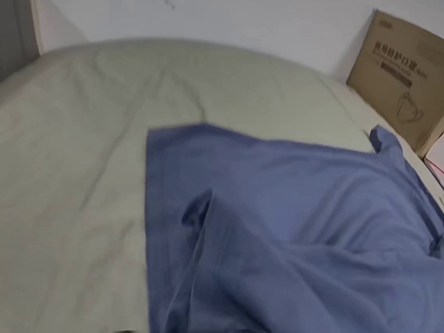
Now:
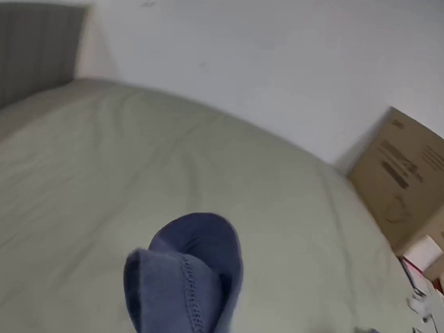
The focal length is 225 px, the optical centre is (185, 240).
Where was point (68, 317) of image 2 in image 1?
[90, 250]
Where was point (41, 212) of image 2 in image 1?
[38, 162]
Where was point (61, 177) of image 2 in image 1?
[51, 128]
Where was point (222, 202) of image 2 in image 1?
[228, 110]
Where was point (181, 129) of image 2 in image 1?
[164, 61]
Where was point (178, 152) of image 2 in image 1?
[168, 78]
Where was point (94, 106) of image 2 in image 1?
[68, 66]
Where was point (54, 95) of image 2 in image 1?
[24, 73]
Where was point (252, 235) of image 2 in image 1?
[270, 133]
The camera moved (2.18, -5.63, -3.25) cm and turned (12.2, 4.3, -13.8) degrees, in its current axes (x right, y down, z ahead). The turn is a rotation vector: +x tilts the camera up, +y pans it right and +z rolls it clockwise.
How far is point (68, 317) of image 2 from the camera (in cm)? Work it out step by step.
In image 1: (90, 250)
Lens distortion: too large to triangulate
Depth: about 21.2 cm
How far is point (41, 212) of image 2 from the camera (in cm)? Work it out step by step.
In image 1: (38, 162)
Lens distortion: too large to triangulate
Depth: about 28.8 cm
